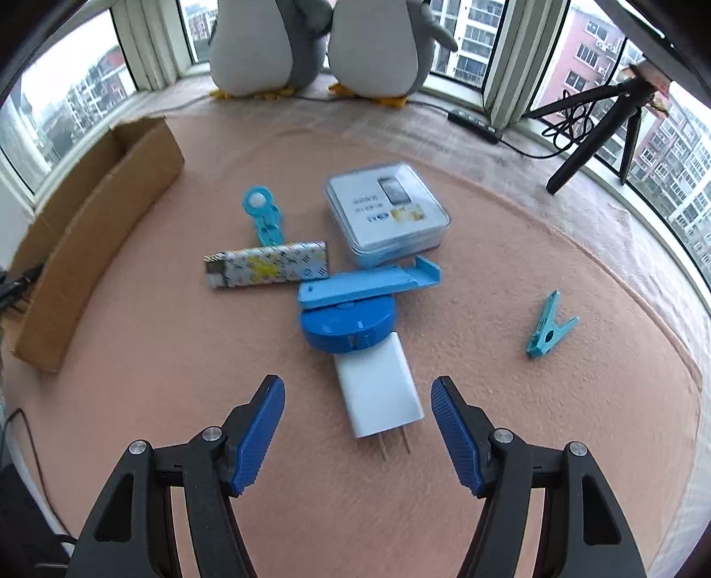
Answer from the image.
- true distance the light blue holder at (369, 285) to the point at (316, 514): 13.3 cm.
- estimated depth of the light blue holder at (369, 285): 14.6 cm.
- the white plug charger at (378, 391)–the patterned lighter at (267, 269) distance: 9.7 cm.
